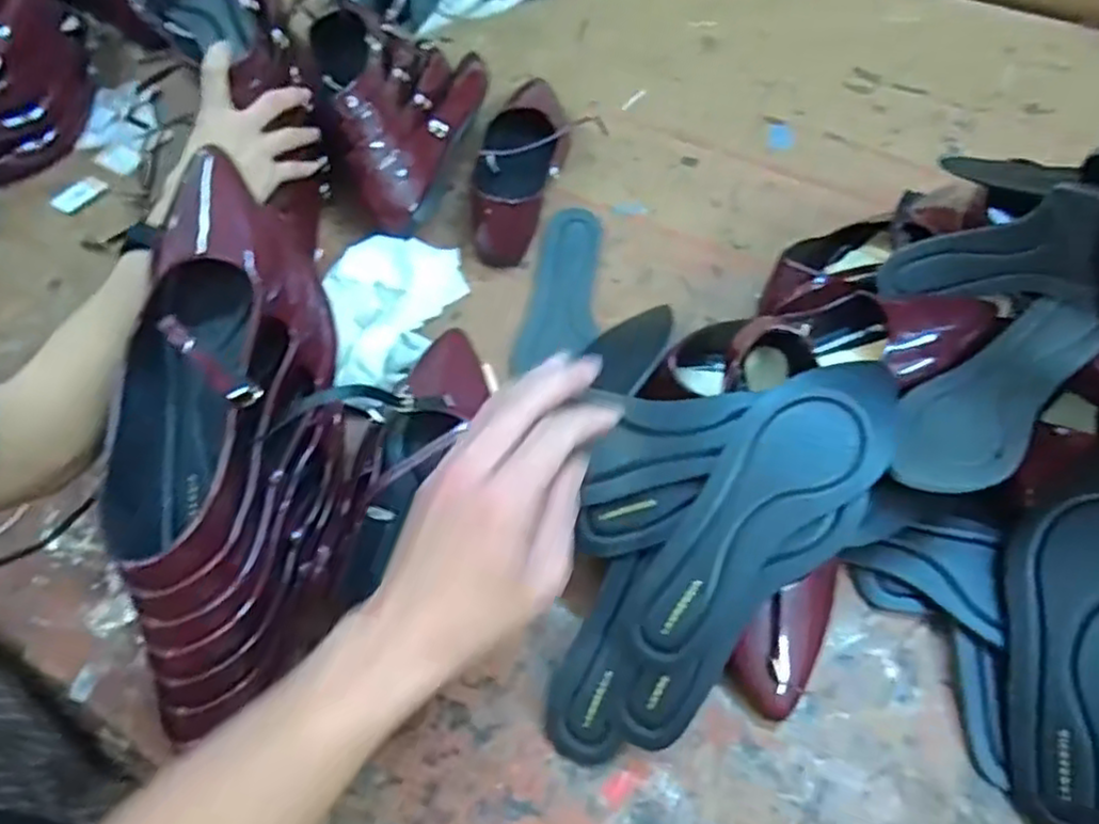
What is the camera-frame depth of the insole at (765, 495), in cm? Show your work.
Edges: (875, 363), (688, 659)
Physical span across the line of sight ≈ 21.9 cm
Apparent span = sqrt((875 - 688)^2 + (659 - 363)^2) = 350 px
Focal length ≈ 730 px
Depth = focal length * physical span / apparent span = 730 * 21.9 / 350 = 45.7 cm
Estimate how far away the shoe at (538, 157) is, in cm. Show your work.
Edges: (593, 116), (492, 267)
Physical span across the line of sight ≈ 18.1 cm
Apparent span = sqrt((593 - 492)^2 + (267 - 116)^2) = 182 px
Depth = focal length * physical span / apparent span = 730 * 18.1 / 182 = 72.6 cm
